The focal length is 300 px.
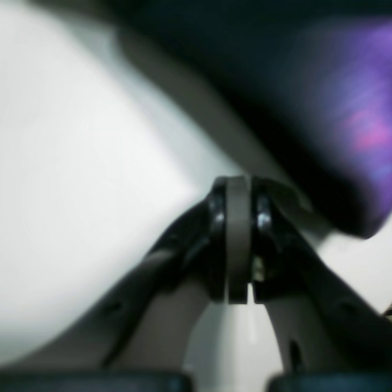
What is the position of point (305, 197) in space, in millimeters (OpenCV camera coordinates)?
(49, 1, 126)

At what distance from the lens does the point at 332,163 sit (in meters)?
0.09

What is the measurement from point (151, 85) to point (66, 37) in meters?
0.04

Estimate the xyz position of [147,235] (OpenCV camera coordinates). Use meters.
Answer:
(-0.019, 0.016, 0.125)

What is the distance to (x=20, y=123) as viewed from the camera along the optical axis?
0.12 m

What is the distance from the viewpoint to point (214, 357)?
12.4cm

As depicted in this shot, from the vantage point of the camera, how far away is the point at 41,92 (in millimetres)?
126

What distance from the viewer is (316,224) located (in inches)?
5.13

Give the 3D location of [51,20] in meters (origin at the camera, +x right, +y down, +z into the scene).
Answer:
(-0.058, -0.071, 0.128)

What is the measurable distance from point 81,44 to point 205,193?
79mm

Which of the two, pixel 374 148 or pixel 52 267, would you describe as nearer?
pixel 374 148

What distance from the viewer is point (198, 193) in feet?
0.42

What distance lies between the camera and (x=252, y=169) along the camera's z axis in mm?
129

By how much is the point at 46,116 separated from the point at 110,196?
1.56 inches

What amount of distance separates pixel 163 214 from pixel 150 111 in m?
0.04

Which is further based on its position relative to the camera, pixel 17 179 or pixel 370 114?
pixel 17 179

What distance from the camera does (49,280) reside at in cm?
12.4

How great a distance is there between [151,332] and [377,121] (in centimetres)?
8.9

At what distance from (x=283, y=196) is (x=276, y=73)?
0.06 meters

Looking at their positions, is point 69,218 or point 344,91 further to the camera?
point 69,218

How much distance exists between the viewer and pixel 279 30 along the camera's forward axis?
90 millimetres
